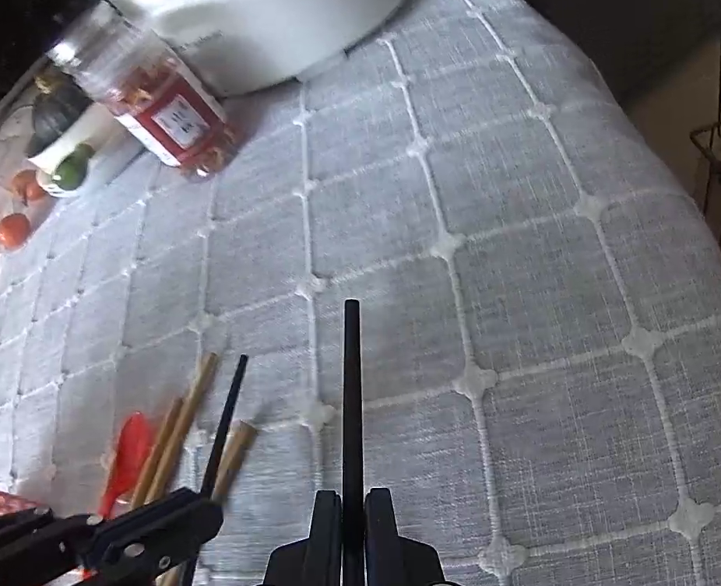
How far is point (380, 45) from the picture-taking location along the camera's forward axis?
0.334 meters

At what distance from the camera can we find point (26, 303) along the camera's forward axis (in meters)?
0.382

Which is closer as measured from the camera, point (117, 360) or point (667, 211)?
point (667, 211)

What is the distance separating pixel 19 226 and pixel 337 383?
45.8 cm

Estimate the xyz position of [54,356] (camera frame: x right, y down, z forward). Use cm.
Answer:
(-24.0, 3.9, 32.0)

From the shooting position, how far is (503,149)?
0.239 metres

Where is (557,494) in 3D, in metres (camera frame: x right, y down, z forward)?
(0.072, 0.070, 0.151)

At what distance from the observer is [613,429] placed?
0.507 ft

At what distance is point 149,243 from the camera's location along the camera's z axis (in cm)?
32.9

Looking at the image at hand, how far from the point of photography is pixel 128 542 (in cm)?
13.6

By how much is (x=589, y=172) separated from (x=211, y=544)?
256 mm

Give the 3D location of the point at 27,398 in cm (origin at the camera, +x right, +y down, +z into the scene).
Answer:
(-27.0, 7.2, 31.4)

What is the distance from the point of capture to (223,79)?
1.098ft

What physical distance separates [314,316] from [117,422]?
14.3 centimetres

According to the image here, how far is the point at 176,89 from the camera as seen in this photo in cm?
27.8

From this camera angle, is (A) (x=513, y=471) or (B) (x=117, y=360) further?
(B) (x=117, y=360)

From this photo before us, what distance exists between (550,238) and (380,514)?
0.151 m

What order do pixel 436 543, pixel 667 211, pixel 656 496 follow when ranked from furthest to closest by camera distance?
pixel 667 211 → pixel 436 543 → pixel 656 496

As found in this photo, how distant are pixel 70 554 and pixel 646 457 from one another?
0.717 ft

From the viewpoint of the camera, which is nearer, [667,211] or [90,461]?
[667,211]

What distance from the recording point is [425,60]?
303 millimetres

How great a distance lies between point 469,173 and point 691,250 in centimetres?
11.7

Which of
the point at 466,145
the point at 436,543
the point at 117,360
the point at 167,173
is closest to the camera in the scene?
the point at 436,543
